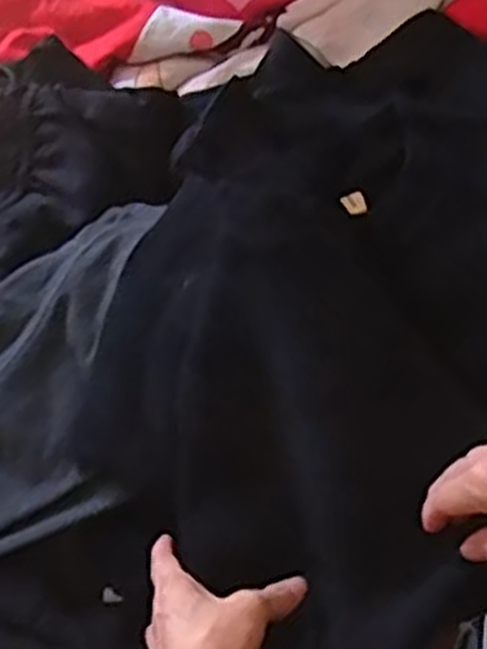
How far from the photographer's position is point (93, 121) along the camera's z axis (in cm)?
75.3

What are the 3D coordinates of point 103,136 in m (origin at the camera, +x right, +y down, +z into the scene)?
(-0.116, -0.159, 0.749)

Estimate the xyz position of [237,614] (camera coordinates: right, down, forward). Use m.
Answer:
(-0.002, 0.152, 0.497)

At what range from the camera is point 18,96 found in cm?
79.3

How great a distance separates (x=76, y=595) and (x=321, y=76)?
42.8 cm

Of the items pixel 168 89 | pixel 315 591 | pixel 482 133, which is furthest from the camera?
pixel 168 89

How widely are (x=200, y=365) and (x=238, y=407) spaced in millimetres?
37

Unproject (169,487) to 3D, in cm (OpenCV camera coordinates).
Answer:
(-4.6, 10.2, 59.7)

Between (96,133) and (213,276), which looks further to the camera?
(96,133)

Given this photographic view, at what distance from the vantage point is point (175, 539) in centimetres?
59.9

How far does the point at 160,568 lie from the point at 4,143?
0.417 m

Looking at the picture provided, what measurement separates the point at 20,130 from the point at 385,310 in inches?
15.91

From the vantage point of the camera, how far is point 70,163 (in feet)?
2.451

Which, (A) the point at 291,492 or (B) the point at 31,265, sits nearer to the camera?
(A) the point at 291,492

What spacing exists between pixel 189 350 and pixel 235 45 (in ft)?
1.084

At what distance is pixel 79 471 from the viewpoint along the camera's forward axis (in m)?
0.642

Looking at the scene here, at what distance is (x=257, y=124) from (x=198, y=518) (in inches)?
11.01

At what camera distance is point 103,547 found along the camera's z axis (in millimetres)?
695

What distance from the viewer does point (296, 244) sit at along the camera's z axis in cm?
56.2

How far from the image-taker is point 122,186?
745 millimetres

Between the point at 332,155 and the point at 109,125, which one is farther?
the point at 109,125

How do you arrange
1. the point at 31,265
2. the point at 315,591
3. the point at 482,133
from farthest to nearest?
the point at 31,265 > the point at 482,133 > the point at 315,591

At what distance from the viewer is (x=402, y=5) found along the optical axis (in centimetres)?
77.4
